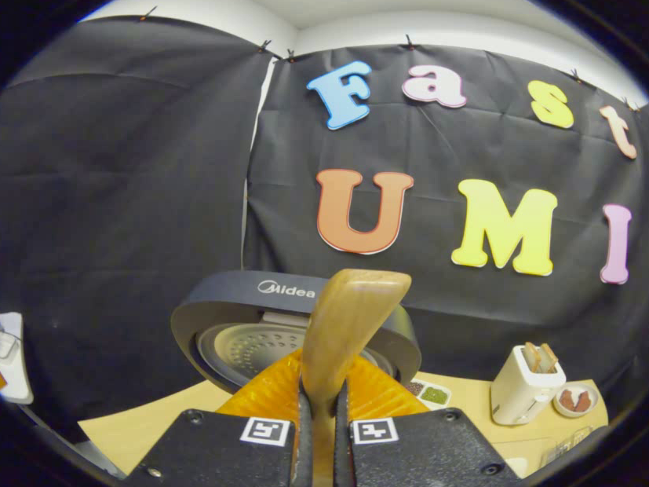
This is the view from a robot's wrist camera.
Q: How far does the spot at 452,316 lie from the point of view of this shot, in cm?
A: about 66.9 cm
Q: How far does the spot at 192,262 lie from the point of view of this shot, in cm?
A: about 76.6 cm
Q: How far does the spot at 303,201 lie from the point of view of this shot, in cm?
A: about 79.4 cm
